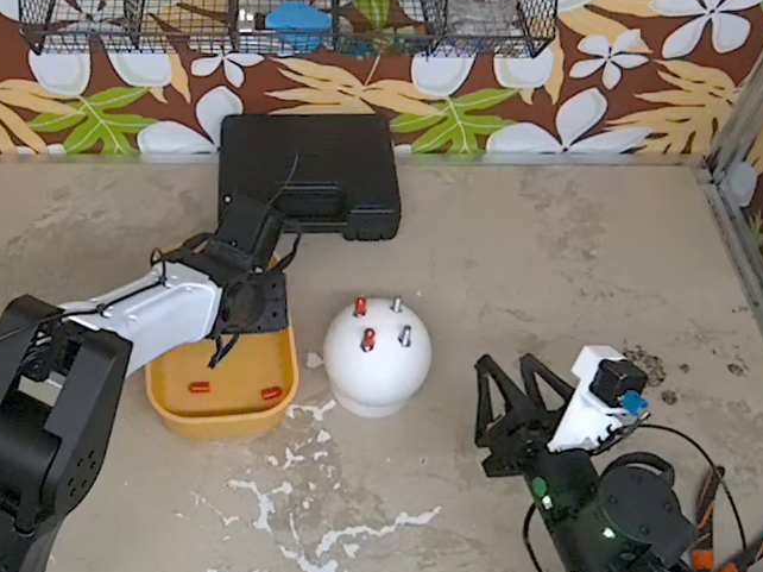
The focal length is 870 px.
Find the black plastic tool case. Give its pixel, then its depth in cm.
(277, 170), 115.8 cm
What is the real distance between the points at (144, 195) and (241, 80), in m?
0.205
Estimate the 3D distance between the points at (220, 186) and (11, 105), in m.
0.320
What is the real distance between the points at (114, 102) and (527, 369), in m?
0.670
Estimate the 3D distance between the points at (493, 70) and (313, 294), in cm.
38.7
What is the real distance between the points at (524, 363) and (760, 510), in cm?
34.1
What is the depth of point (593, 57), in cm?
113.0
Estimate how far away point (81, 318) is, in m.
0.613
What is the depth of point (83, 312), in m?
0.625
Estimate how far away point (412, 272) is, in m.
1.113
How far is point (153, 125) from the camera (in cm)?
123.4
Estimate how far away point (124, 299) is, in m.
0.663
